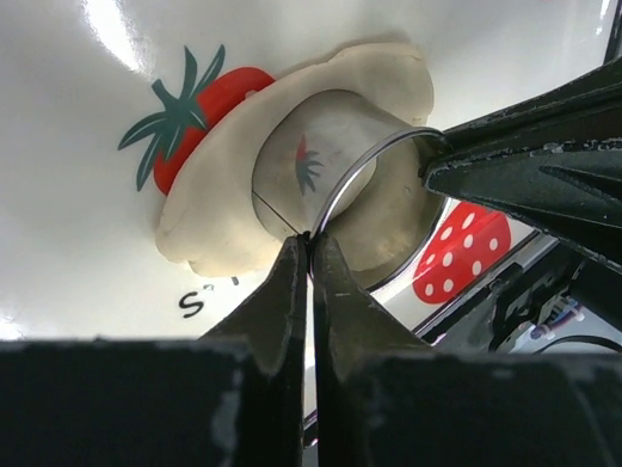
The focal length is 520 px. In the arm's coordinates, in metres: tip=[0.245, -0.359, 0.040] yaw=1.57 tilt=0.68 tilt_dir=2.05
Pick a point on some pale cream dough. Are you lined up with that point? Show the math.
Pale cream dough: at (214, 237)
Going straight down, the gripper lands at: (280, 218)
Gap right in the image ≈ -0.020 m
Gap up in the image ≈ -0.003 m
Image right, in the arm's axes = (cos(yaw), sin(yaw)) = (cos(1.57), sin(1.57)) = (0.001, 1.000)
Image up, in the arm's axes = (-sin(yaw), cos(yaw)) = (-1.000, 0.001)
Move = gap right × image right + gap up × image up = -0.020 × (0.001, 1.000) + (-0.003) × (-1.000, 0.001) = (0.003, -0.020) m
Goal = tip + move = (0.245, -0.359) + (0.003, -0.020) = (0.248, -0.379) m
Length of the move = √(0.003² + (-0.020)²) = 0.02022 m
Lined up (within 0.02 m)? 0.02022 ≥ 0.02, so no
